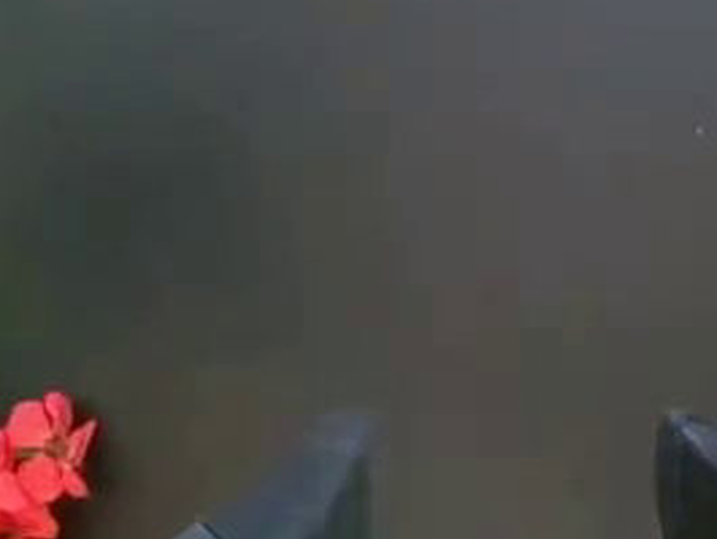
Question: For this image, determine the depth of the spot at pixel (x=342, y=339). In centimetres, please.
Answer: Roughly 27.2 cm.

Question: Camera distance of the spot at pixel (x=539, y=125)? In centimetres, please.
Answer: Its depth is about 25.4 cm.

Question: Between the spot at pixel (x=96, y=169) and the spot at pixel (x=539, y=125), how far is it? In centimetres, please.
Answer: The distance is about 16.0 cm.

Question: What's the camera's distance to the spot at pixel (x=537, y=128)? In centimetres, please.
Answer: The depth is 25.4 cm.

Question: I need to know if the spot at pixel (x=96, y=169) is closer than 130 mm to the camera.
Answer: no

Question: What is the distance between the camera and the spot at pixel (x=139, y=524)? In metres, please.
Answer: I'd estimate 0.296 m.

